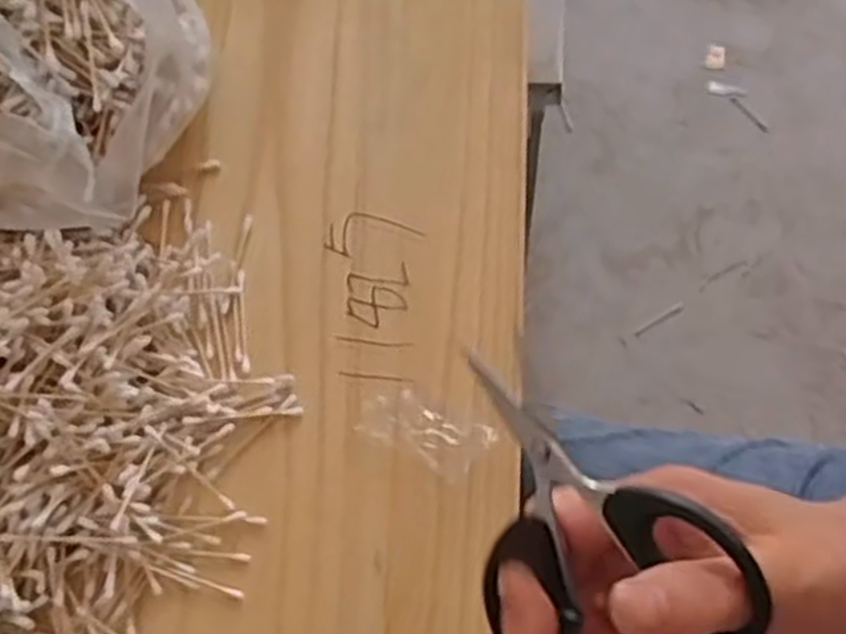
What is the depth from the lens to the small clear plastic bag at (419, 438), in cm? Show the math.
Edge pixels: (363, 403), (483, 457)
Actual span parallel to the image plane ≈ 8.2 cm
Span in pixels = √((483 - 363)² + (457 - 403)²) = 132 px
Focal length ≈ 900 px
Distance from the camera = focal length × actual span / span in pixels = 900 × 8.2 / 132 = 55.9 cm
